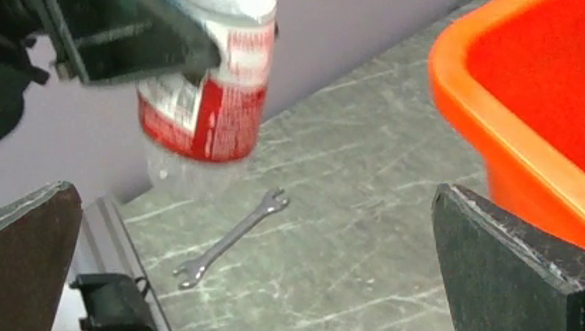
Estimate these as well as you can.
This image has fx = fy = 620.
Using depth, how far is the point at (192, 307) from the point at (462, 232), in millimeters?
620

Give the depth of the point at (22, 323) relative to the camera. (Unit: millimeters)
118

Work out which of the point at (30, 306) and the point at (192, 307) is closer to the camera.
point at (30, 306)

